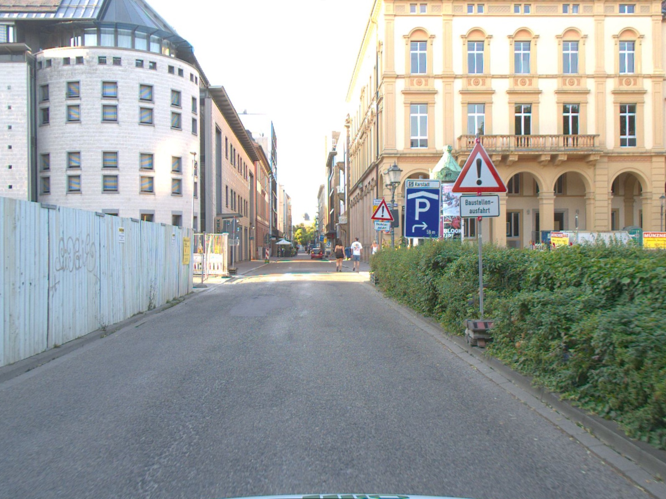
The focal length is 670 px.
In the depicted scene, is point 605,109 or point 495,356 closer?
point 495,356

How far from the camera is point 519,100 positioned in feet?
149

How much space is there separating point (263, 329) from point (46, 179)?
2841 cm

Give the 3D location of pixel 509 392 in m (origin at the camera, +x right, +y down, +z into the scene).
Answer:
(1.94, 1.50, 7.43)

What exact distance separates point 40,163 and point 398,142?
22303 mm

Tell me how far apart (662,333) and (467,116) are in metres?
41.6

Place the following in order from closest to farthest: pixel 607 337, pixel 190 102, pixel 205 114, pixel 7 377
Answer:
pixel 607 337 < pixel 7 377 < pixel 190 102 < pixel 205 114

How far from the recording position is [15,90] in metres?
35.3

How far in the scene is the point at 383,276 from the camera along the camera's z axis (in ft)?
70.7

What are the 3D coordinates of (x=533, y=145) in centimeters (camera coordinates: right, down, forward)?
(1318, -653, 4445)

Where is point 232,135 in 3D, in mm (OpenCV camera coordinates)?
(-8515, -9221, 56829)

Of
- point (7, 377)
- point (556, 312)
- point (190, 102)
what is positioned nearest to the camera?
point (556, 312)

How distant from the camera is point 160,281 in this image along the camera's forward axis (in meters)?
16.7

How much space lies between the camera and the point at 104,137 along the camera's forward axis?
1415 inches

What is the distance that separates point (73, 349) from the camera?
397 inches

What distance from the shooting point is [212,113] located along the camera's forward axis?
44.4 m

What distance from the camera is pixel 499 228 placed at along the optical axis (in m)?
45.5

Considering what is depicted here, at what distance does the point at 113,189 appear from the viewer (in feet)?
119

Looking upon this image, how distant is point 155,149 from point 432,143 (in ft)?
60.4

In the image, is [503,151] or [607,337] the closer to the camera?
[607,337]

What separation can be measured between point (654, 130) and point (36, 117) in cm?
3928

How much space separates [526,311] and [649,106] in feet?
142

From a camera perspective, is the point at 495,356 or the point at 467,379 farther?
the point at 495,356
